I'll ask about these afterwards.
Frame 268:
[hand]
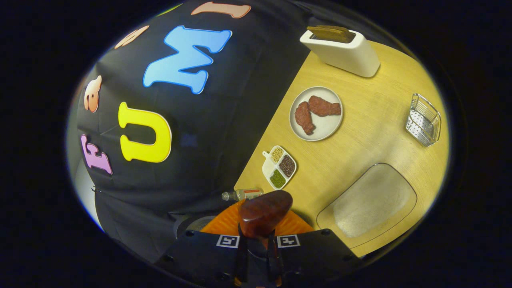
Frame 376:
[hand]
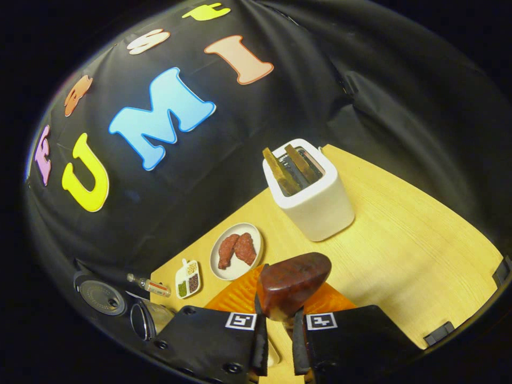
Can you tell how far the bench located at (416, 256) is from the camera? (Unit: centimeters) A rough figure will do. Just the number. 18
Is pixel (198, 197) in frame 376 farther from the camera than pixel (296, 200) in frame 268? yes
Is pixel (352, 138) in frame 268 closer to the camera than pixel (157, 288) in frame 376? yes
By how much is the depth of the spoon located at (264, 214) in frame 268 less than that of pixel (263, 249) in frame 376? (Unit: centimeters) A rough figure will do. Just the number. 36
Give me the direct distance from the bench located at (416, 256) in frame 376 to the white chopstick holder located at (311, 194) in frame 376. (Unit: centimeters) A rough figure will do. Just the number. 25
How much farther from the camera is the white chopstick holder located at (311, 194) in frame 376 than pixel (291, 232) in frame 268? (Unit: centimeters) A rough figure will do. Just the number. 19
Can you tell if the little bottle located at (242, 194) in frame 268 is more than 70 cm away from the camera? no
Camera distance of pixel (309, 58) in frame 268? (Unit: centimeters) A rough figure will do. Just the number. 39
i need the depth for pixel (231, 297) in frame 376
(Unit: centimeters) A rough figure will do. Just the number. 8
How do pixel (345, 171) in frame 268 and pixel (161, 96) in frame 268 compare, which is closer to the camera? pixel (345, 171) in frame 268
